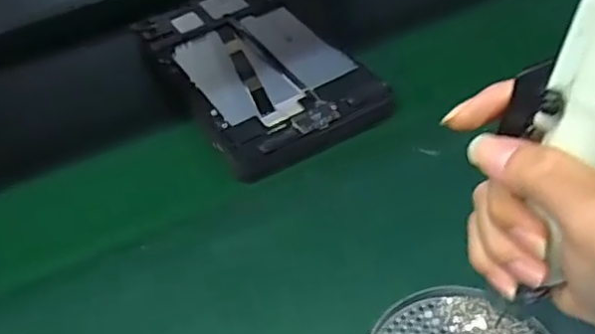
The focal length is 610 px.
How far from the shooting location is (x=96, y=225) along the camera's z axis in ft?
1.52

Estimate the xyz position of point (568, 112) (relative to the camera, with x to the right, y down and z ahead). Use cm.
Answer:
(9.8, -1.9, 23.2)

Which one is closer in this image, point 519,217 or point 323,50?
point 519,217

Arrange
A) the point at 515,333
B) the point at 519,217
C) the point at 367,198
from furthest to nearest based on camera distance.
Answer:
the point at 367,198, the point at 515,333, the point at 519,217

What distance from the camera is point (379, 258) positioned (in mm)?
441

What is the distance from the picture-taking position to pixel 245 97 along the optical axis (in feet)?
1.78

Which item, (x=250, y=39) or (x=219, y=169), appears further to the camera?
(x=250, y=39)

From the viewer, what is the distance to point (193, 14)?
0.64 metres

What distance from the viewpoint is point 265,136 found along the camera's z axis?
511 mm

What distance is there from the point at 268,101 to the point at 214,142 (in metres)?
0.06

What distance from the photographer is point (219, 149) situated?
0.50 meters

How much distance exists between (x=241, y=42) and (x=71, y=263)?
0.898 feet

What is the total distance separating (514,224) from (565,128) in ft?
0.15

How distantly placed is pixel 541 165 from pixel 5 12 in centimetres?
136.0

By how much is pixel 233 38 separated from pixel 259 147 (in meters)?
0.16

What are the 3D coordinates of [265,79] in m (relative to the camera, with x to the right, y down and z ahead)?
(-0.030, -0.079, 0.562)

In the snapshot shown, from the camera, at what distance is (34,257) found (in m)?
0.45

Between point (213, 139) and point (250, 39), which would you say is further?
point (250, 39)

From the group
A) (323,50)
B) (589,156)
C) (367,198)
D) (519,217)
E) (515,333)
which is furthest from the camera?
(323,50)

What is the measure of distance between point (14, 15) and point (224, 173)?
3.532 ft

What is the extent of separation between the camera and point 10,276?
0.44m

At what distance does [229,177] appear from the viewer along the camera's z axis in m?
0.49

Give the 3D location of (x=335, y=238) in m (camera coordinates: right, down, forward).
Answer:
(0.028, 0.053, 0.453)
